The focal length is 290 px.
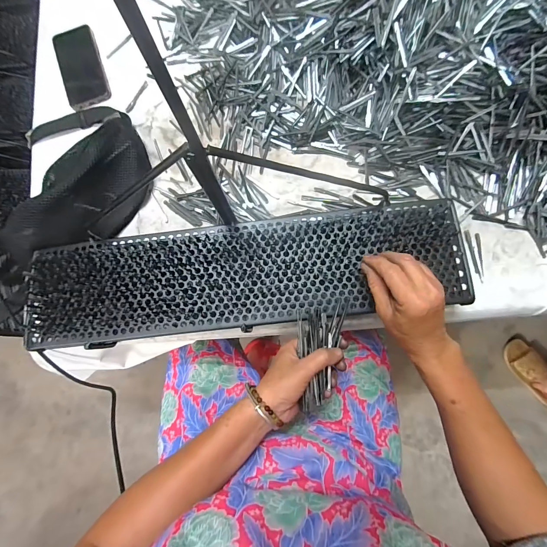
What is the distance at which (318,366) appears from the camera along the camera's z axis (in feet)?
1.098

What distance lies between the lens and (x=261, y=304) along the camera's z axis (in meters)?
0.388

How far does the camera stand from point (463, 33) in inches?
17.07

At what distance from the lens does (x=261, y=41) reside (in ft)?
1.733

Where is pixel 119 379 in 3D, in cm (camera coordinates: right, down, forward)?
(-52.7, 36.4, 101.1)

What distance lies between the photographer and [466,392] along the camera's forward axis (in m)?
0.312

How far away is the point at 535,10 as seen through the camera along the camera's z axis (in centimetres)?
40.8

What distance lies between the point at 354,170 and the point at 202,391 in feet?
1.438

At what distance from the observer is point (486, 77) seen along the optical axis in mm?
434

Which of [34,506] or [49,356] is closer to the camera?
[49,356]

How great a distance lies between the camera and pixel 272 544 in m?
0.236

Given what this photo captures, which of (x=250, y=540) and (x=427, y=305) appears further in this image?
(x=427, y=305)

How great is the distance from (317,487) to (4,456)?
50.30 inches

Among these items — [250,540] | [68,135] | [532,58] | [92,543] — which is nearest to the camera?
[250,540]

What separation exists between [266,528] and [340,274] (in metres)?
0.270

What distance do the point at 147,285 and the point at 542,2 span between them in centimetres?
66.3

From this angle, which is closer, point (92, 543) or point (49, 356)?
point (92, 543)

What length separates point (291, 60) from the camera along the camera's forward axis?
1.710ft

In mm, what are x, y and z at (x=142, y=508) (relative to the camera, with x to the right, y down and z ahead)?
(-130, 233, 293)

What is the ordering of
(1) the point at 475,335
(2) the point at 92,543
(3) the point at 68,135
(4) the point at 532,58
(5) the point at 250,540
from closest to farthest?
(5) the point at 250,540 → (2) the point at 92,543 → (4) the point at 532,58 → (3) the point at 68,135 → (1) the point at 475,335

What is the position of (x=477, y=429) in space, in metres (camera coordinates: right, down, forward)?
(0.212, 0.162, 0.306)

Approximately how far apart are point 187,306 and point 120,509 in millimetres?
219

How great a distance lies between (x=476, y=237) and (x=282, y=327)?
331mm
